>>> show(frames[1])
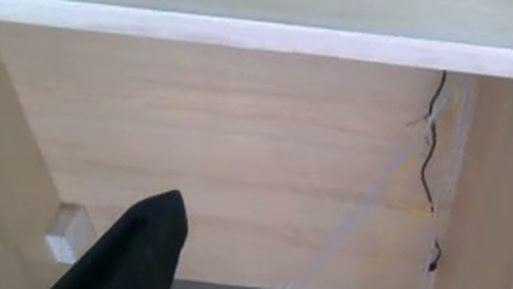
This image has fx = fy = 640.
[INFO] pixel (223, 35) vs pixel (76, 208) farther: pixel (76, 208)
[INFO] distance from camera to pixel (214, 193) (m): 1.194
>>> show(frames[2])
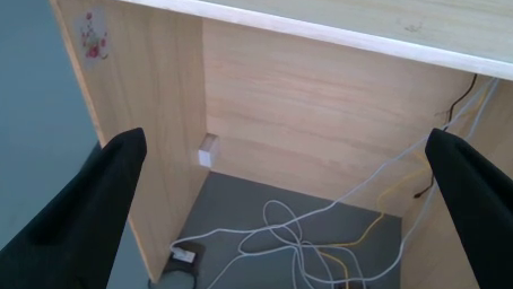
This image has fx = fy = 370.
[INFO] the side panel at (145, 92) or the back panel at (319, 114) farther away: back panel
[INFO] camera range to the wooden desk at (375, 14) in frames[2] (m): 0.412
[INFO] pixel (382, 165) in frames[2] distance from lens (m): 1.156
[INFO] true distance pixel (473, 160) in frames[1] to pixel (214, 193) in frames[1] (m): 0.509
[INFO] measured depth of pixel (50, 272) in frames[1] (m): 1.279
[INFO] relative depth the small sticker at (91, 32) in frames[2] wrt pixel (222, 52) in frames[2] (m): -0.462
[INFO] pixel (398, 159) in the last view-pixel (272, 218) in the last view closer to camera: pixel (398, 159) in the last view
